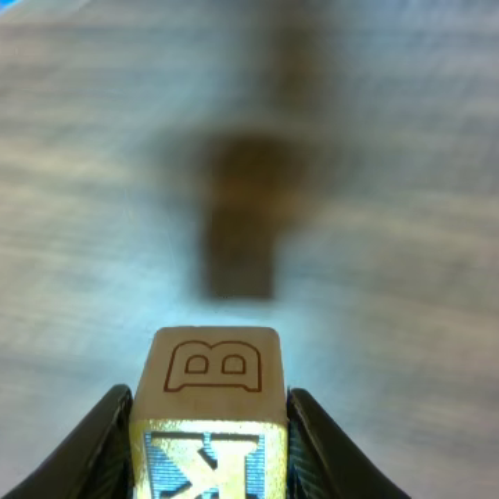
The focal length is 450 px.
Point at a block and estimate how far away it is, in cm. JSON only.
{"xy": [207, 417], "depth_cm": 8.0}
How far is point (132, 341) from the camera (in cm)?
14.5
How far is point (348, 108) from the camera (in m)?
0.105
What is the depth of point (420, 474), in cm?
15.7
